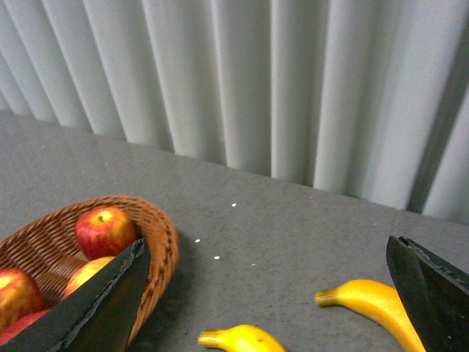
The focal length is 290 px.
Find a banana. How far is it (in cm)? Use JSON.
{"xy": [242, 337], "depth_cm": 28.1}
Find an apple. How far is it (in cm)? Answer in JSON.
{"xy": [105, 230], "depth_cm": 35.3}
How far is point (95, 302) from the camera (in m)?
0.069
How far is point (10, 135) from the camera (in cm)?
87.7
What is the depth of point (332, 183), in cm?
50.9
